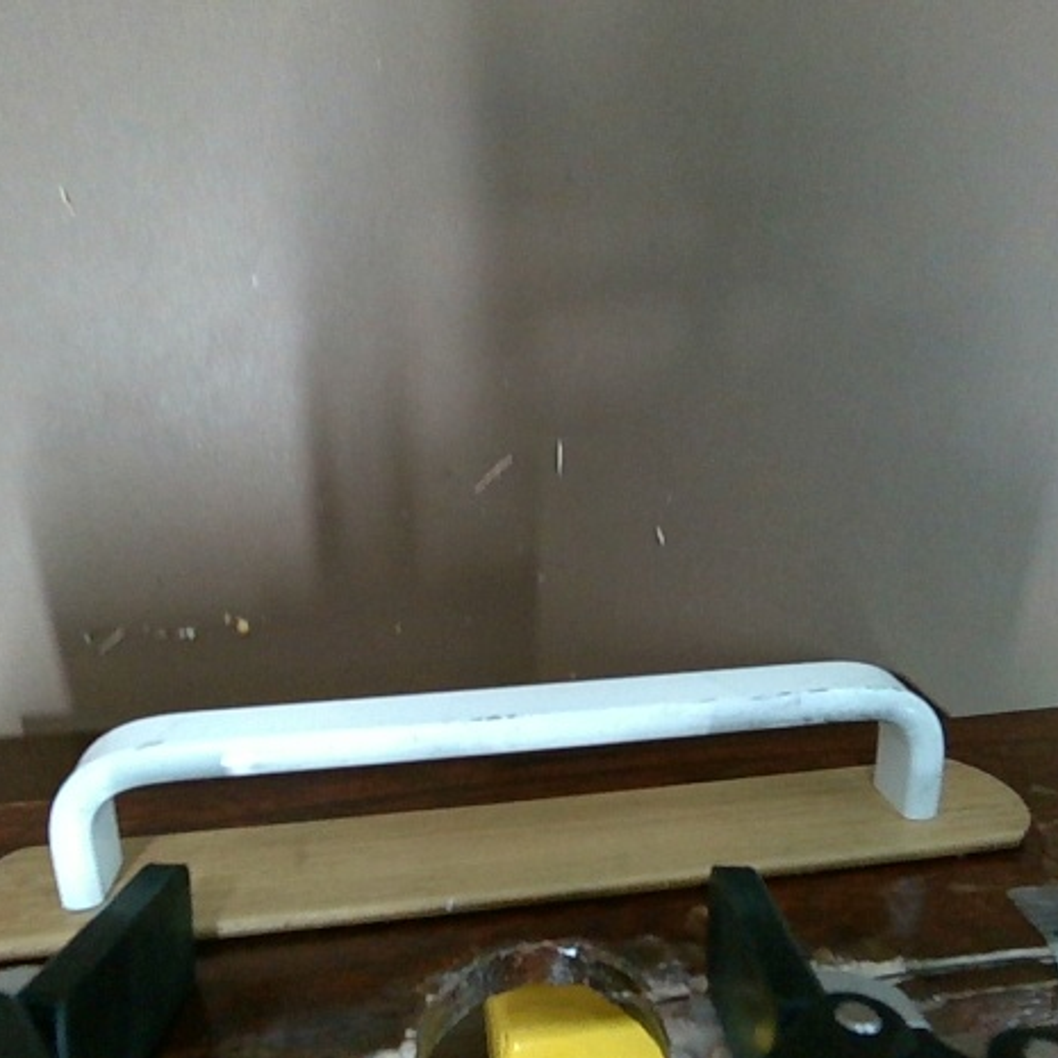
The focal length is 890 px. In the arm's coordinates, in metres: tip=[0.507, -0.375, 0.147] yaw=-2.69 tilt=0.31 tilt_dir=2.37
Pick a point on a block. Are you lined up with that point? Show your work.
Block: at (583, 1040)
Spot straight below the gripper: (447, 889)
Gap right in the image ~ 0.021 m
Gap up in the image ~ -0.018 m
Image right, in the arm's axes = (cos(yaw), sin(yaw)) = (cos(-2.69), sin(-2.69)) = (-0.900, -0.436)
Image up, in the arm's axes = (-sin(yaw), cos(yaw)) = (0.436, -0.900)
Move = gap right * image right + gap up * image up = 0.021 * (-0.900, -0.436) + (-0.018) * (0.436, -0.900) = (-0.027, 0.007) m
New position = tip + move = (0.507, -0.375) + (-0.027, 0.007) = (0.480, -0.368) m
Length of the move = sqrt((-0.027)**2 + 0.007**2) = 0.028 m
Lined up (within 0.02 m)? 0.028 >= 0.02, so no
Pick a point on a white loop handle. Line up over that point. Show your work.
White loop handle: at (497, 740)
Spot straight below the gripper: (447, 889)
Gap right in the image ~ 0.010 m
Gap up in the image ~ 0.030 m
Image right, in the arm's axes = (cos(yaw), sin(yaw)) = (cos(-2.69), sin(-2.69)) = (-0.900, -0.436)
Image up, in the arm's axes = (-sin(yaw), cos(yaw)) = (0.436, -0.900)
Move = gap right * image right + gap up * image up = 0.010 * (-0.900, -0.436) + 0.030 * (0.436, -0.900) = (0.004, -0.031) m
New position = tip + move = (0.507, -0.375) + (0.004, -0.031) = (0.511, -0.406) m
Length of the move = sqrt(0.004**2 + (-0.031)**2) = 0.031 m
Lined up to begin with (within 0.02 m)? 0.031 >= 0.02, so no
